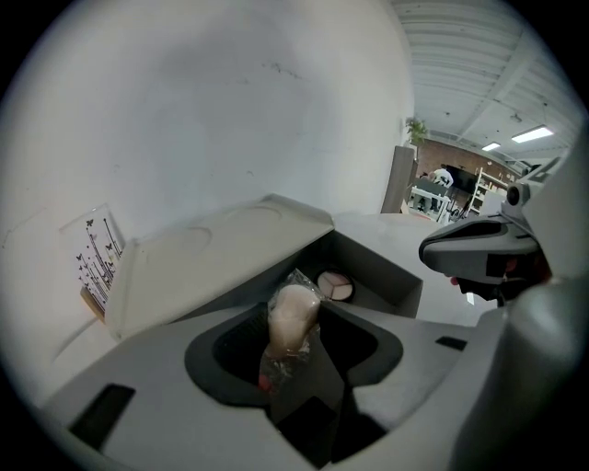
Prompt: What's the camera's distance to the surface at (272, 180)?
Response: About 0.24 m.

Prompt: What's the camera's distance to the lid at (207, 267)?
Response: About 0.11 m.

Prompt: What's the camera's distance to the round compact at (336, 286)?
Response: About 0.15 m.

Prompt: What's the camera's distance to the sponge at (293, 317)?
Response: About 0.09 m.

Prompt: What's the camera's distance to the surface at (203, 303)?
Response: About 0.08 m.

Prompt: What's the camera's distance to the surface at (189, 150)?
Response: About 0.14 m.

